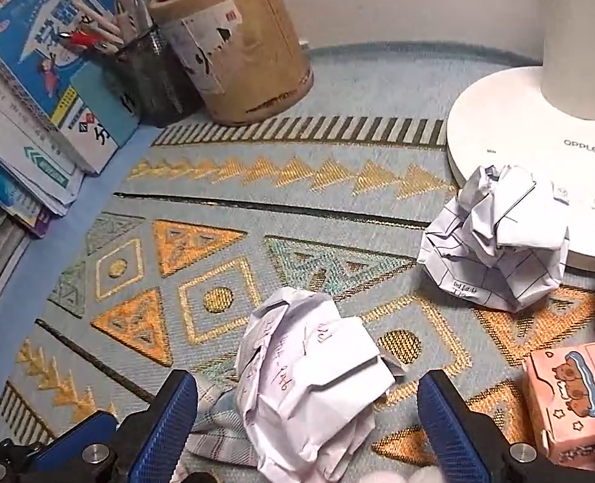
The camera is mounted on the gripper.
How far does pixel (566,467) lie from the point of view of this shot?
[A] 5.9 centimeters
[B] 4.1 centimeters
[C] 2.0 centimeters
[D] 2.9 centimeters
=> A
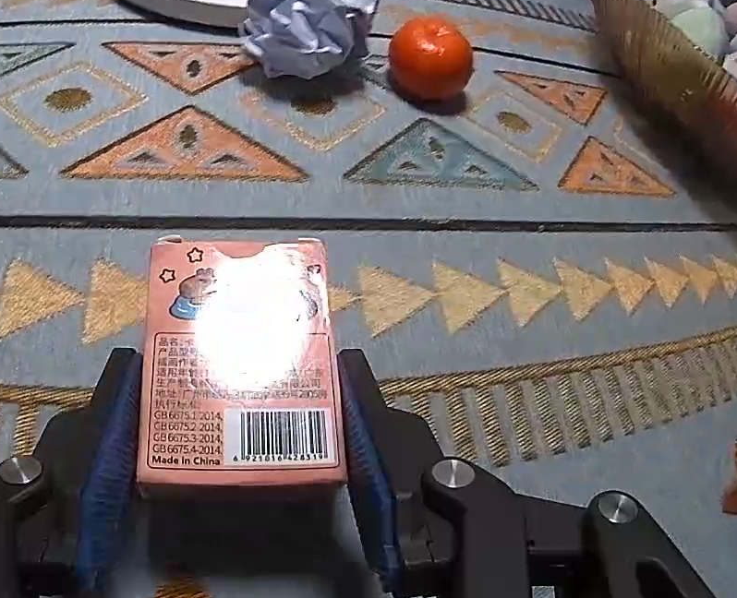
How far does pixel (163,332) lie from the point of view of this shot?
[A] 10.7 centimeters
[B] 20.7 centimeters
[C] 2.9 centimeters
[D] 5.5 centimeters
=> A
